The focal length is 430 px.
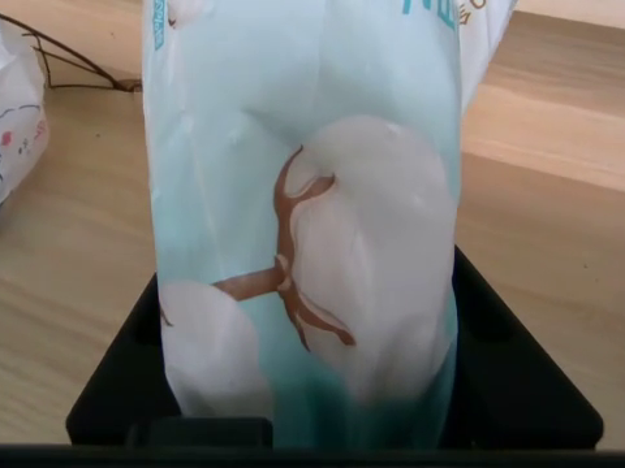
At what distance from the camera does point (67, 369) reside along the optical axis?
8.25 inches

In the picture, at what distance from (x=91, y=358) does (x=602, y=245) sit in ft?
1.345

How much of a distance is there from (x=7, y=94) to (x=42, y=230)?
0.103 m

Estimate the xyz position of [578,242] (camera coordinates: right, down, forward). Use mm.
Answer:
(231, 7, 389)

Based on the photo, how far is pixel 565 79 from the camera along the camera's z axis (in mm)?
446

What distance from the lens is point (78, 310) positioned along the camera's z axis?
0.777ft

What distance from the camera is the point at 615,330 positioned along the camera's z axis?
1.019 ft

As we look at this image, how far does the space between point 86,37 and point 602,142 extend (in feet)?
1.972

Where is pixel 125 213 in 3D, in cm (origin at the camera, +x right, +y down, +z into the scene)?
(-14.0, -1.5, 30.9)

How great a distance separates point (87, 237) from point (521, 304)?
313 millimetres

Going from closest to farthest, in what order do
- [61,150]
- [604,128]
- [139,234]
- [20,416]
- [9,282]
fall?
[20,416] → [9,282] → [139,234] → [61,150] → [604,128]

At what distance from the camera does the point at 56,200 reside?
0.307 m

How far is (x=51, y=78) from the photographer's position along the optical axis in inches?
18.50

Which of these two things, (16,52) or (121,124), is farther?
(121,124)

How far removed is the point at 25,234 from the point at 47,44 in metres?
0.367

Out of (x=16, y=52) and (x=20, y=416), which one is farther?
(x=16, y=52)

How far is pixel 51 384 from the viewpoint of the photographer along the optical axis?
0.664 ft

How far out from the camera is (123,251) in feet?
0.912

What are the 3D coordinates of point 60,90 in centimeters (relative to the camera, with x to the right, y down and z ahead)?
(-28.3, -16.2, 45.5)

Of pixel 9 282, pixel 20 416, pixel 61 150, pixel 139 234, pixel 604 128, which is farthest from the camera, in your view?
pixel 604 128

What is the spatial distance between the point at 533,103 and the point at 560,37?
0.064m

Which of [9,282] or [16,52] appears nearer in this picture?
[9,282]

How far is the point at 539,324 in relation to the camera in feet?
1.015
